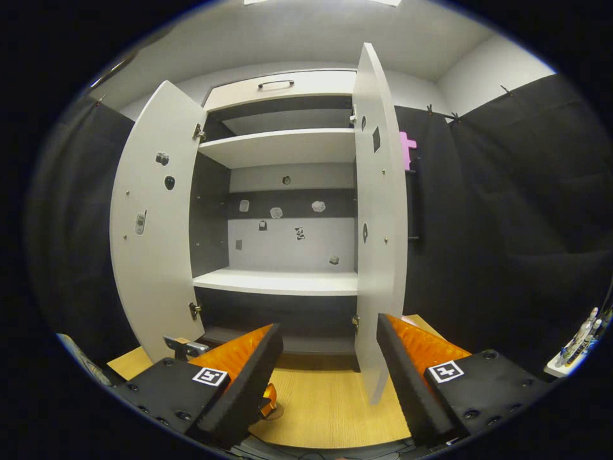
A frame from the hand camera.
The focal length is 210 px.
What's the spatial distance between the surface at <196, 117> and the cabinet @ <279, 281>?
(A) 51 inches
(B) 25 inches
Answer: B
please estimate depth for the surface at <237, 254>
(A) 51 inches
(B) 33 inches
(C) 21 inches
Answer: B
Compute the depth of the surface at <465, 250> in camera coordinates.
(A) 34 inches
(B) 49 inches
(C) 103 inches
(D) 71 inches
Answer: A
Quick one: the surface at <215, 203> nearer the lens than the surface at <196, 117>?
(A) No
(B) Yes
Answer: A
